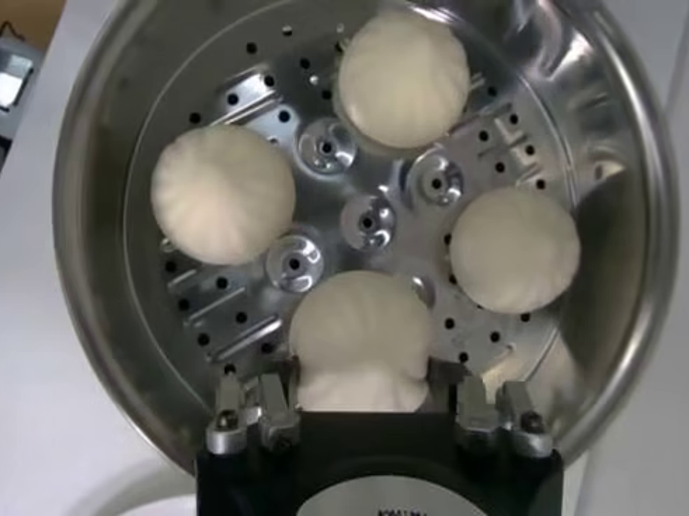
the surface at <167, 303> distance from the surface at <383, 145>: 16cm
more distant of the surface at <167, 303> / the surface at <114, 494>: the surface at <114, 494>
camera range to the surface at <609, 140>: 26cm
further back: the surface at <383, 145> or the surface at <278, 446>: the surface at <383, 145>
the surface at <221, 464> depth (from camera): 14cm
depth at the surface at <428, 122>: 26cm
